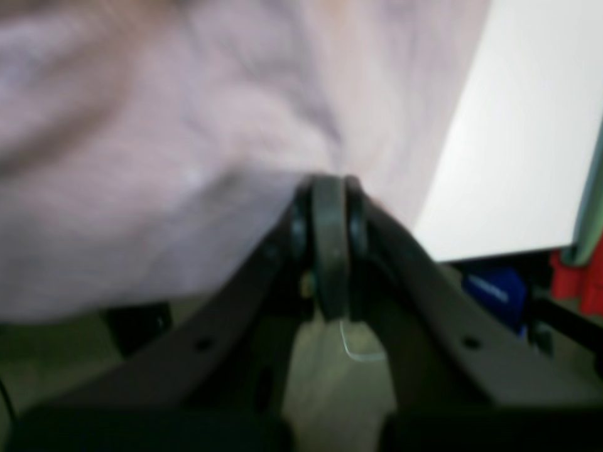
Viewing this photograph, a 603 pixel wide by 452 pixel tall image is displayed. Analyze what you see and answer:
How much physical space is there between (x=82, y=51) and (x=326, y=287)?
0.285ft

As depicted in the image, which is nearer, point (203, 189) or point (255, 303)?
point (255, 303)

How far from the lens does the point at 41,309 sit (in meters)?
0.113

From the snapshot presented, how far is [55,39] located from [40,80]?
1.1cm

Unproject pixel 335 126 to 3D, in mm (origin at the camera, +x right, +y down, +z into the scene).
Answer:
(11, -33, 112)

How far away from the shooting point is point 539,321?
0.629ft

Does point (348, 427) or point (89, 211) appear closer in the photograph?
point (89, 211)

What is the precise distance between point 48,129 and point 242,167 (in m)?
0.050

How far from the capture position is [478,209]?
0.434ft

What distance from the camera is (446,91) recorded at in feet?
0.378

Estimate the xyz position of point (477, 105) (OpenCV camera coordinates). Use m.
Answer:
(0.064, -0.044, 0.119)

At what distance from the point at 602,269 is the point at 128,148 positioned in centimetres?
19.8

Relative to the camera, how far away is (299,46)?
10.2 cm

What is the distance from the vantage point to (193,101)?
0.333ft

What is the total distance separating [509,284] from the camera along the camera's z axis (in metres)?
0.206

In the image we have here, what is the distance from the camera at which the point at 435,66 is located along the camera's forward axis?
4.41 inches

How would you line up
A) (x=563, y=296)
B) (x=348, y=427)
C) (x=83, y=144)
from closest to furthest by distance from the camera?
(x=83, y=144) → (x=563, y=296) → (x=348, y=427)

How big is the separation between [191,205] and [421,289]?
7.5cm

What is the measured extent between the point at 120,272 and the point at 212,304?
5.7 cm

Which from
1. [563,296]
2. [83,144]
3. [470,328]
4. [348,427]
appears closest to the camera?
[470,328]

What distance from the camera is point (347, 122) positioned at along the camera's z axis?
0.369ft

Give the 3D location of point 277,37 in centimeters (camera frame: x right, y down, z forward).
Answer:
(-0.6, -5.4, 10.0)
